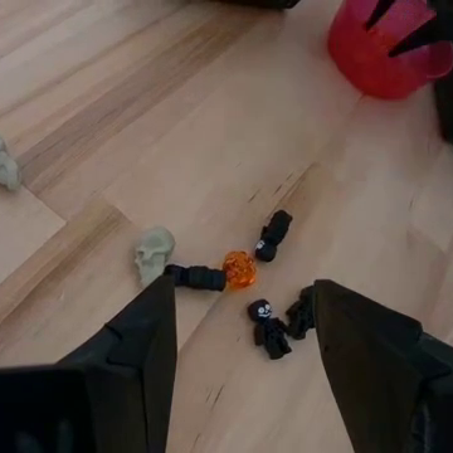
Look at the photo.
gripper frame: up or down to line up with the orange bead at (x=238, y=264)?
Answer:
down
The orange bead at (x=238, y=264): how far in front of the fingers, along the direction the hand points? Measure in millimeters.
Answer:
roughly 126 mm
